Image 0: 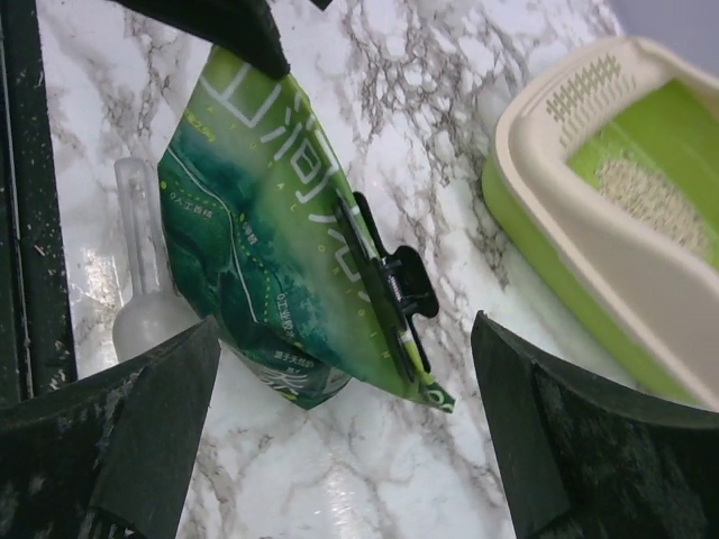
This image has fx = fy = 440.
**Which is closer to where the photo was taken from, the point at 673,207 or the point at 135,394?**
the point at 135,394

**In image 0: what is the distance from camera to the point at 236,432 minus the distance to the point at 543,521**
24.9 cm

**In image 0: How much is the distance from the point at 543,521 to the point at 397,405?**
29.2 cm

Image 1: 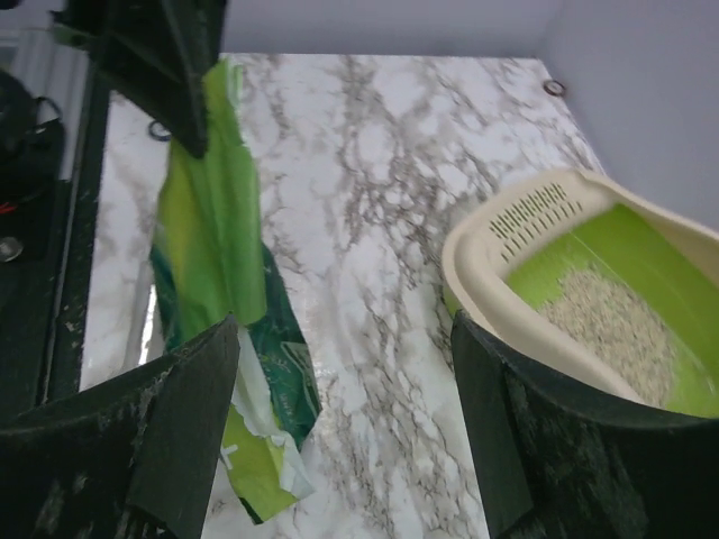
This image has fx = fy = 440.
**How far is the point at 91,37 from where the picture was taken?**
22.8 cm

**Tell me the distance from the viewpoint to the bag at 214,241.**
22.6 cm

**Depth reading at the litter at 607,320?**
52.0 cm

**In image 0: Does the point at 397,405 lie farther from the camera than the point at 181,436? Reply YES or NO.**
YES

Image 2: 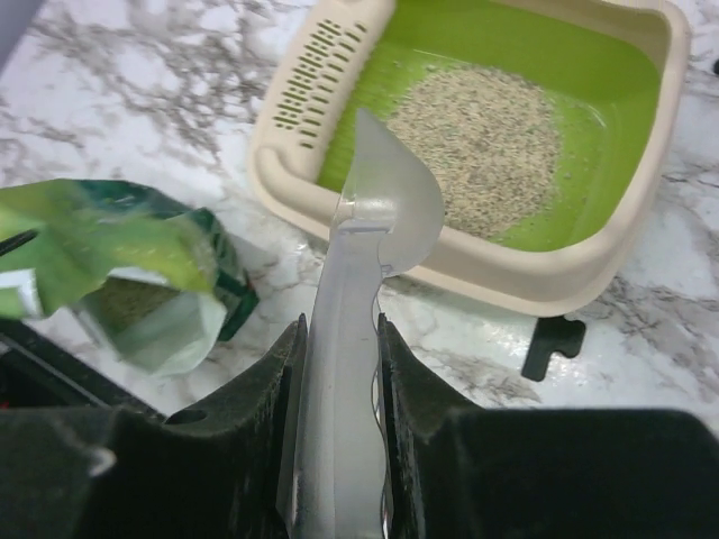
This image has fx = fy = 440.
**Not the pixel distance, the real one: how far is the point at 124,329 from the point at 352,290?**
25.8 cm

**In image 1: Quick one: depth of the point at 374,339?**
48.7 cm

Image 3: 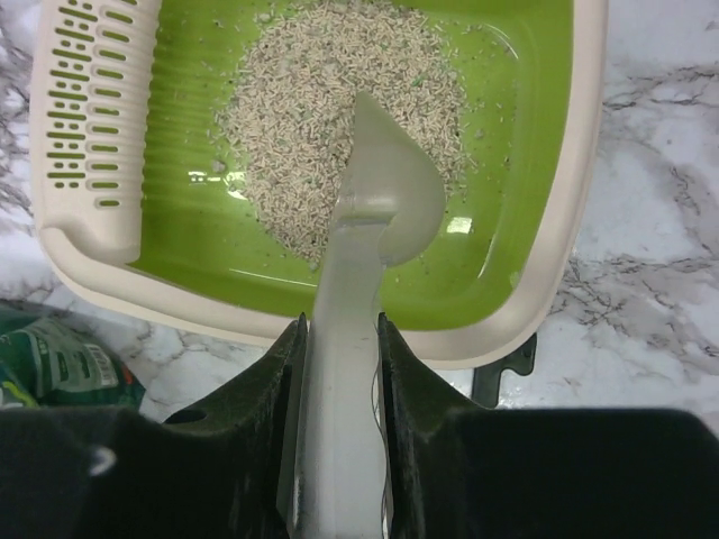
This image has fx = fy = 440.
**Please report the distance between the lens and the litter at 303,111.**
35.1 cm

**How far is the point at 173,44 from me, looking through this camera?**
36.1 cm

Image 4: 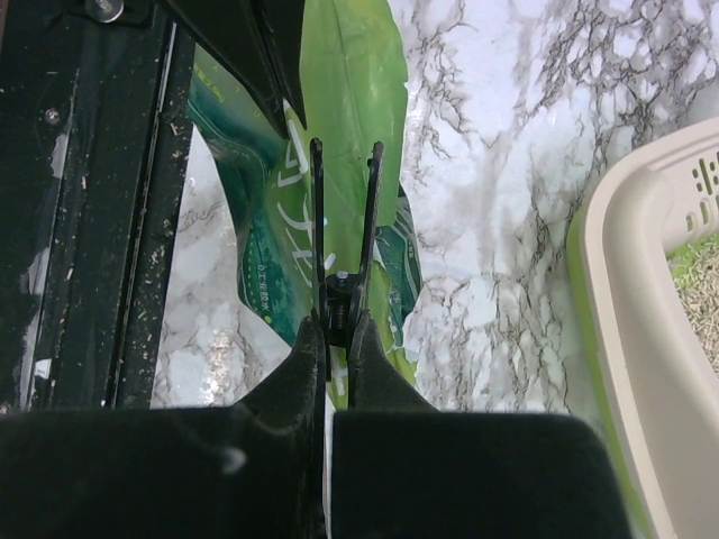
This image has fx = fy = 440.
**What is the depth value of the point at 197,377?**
36.1 cm

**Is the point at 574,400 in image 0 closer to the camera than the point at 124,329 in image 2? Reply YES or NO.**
YES

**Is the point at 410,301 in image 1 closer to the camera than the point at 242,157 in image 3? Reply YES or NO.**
NO

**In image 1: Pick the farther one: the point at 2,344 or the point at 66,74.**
the point at 66,74

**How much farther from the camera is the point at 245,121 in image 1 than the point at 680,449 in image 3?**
58.1 cm

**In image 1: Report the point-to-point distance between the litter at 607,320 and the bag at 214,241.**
47.6 cm

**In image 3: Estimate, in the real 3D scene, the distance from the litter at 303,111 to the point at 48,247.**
20.6 cm

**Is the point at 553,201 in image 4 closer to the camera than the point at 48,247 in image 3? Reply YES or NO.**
NO

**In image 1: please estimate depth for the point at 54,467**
6.0 cm

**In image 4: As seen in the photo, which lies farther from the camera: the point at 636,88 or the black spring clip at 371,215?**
the point at 636,88

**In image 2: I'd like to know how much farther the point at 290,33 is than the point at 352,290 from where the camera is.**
40.5 cm

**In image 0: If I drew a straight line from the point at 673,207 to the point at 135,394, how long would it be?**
59.0 cm

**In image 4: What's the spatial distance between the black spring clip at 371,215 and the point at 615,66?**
36.9 cm

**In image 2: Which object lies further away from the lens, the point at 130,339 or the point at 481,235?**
the point at 481,235

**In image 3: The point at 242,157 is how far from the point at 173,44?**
10.9 cm

